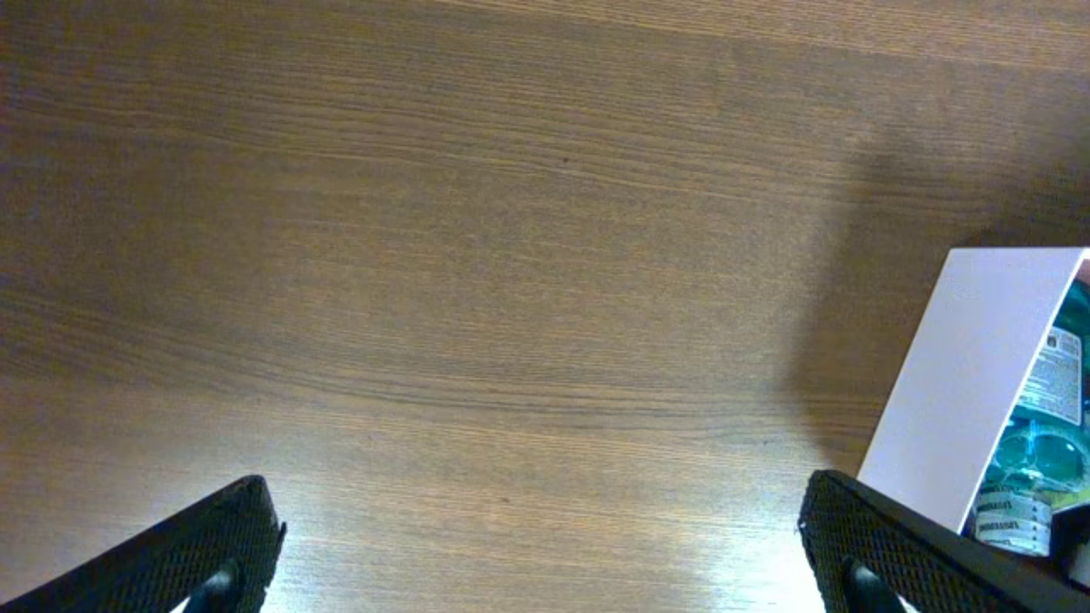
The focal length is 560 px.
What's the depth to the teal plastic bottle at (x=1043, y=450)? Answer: The camera is 31.1 cm from the teal plastic bottle at (x=1043, y=450).
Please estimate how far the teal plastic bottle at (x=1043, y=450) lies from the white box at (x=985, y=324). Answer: Straight line: 7.6 cm.
